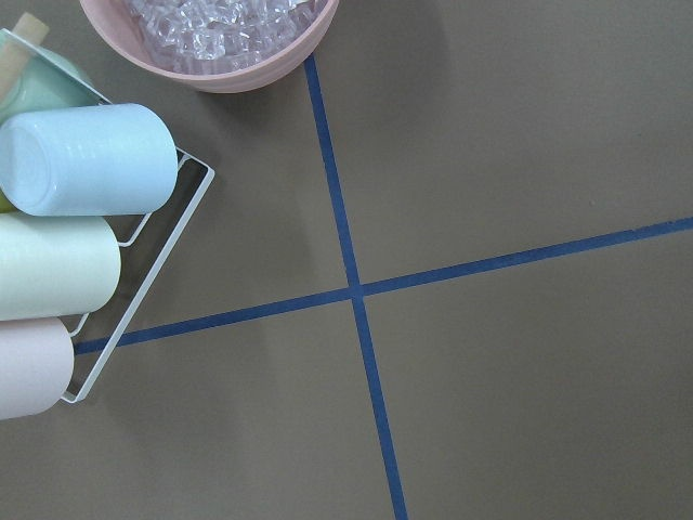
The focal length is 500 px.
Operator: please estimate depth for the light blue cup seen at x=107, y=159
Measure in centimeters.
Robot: Roughly 30.8 centimetres.
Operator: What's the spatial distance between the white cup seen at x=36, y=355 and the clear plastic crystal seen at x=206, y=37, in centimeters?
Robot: Roughly 25.2 centimetres.
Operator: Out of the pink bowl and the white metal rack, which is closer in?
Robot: The pink bowl.
